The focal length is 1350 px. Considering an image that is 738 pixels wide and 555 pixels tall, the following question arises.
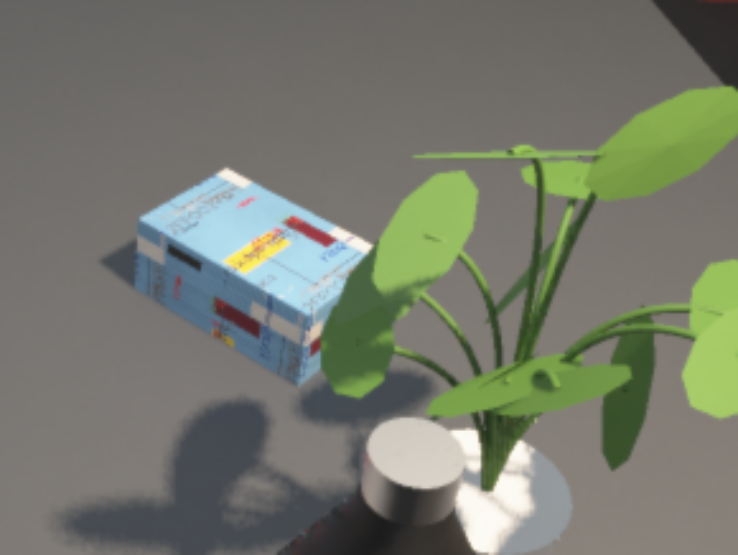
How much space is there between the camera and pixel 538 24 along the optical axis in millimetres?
1398

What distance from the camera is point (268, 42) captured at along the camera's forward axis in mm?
1287

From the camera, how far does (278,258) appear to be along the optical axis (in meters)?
0.904

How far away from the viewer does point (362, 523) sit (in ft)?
1.377

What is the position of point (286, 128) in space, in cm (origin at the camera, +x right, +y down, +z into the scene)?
(-7.2, -12.9, 116.2)

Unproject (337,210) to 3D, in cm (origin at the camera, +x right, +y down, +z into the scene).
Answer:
(-2.5, -5.4, 107.2)

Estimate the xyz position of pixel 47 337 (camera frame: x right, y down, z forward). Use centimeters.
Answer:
(-21.6, 4.0, 90.2)

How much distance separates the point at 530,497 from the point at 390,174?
1.469ft

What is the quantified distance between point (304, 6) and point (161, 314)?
52.4cm

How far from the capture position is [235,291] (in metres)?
0.892

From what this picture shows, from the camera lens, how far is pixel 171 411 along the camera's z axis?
0.862 m

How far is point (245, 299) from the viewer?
35.02 inches

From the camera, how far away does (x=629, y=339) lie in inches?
26.86

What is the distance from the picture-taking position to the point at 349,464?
2.780ft
